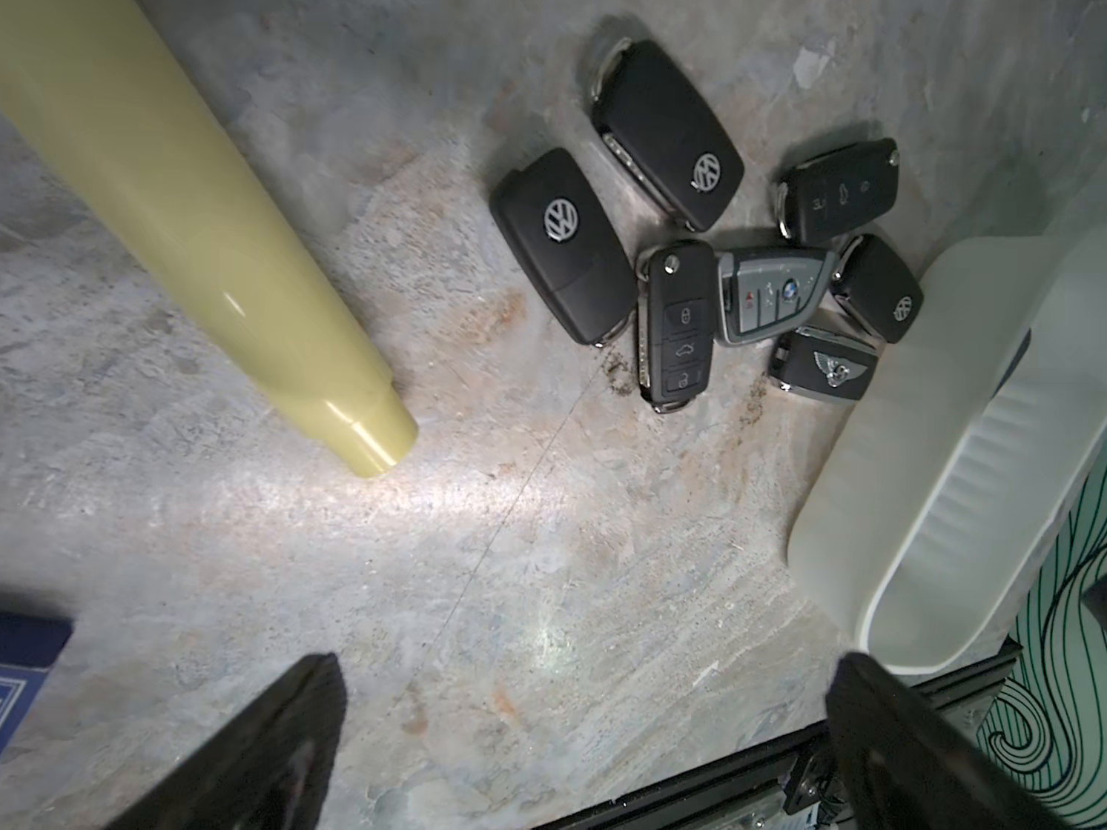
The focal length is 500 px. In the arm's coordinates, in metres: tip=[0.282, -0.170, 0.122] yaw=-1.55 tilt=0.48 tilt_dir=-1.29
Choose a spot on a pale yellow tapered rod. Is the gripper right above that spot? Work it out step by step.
Pale yellow tapered rod: pixel (187, 210)
Going straight down, the gripper lands at: (447, 437)
Error right in the image ≈ -0.057 m
Error up in the image ≈ 0.078 m
Image right, in the arm's axes = (cos(yaw), sin(yaw)) = (cos(-1.55), sin(-1.55)) = (0.021, -1.000)
Image up, in the arm's axes = (-sin(yaw), cos(yaw)) = (1.000, 0.021)
Move = error right × image right + error up × image up = -0.057 × (0.021, -1.000) + 0.078 × (1.000, 0.021) = (0.077, 0.059) m
New position = tip + move = (0.282, -0.170) + (0.077, 0.059) = (0.359, -0.111) m
Distance to move = √(0.077² + 0.059²) = 0.097 m
Lined up (within 0.02 m)? 0.097 ≥ 0.02, so no
